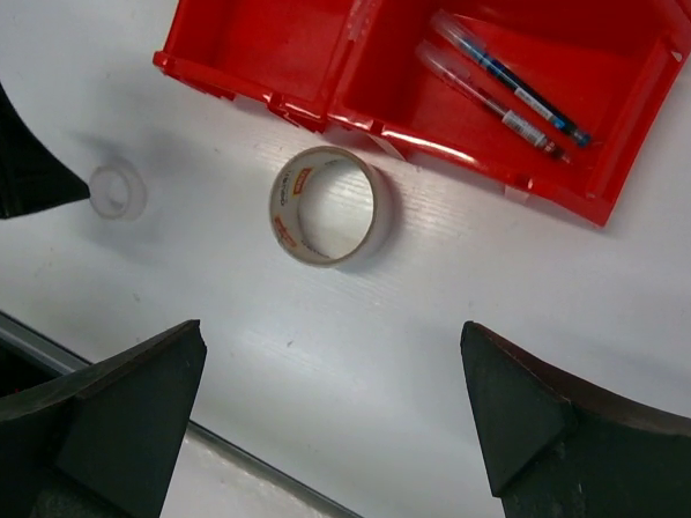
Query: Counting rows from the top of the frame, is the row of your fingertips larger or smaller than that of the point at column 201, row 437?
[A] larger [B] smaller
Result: [B] smaller
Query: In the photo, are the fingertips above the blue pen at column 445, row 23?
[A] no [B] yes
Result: [A] no
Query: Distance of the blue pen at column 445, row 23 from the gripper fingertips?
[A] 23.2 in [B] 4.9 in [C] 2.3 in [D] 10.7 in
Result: [D] 10.7 in
